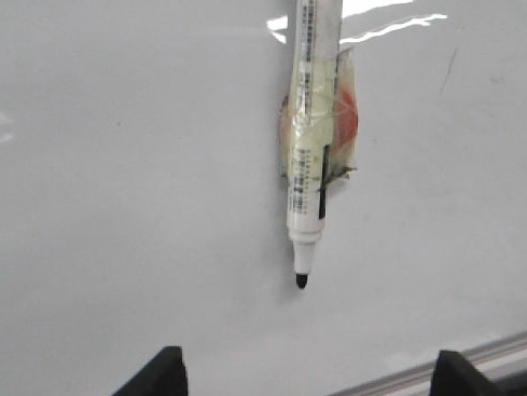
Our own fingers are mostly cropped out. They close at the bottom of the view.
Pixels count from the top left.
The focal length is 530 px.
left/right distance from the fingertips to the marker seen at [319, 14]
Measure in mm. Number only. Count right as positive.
5
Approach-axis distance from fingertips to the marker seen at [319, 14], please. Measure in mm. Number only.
91
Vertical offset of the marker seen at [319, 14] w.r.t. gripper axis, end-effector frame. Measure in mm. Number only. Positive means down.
-78
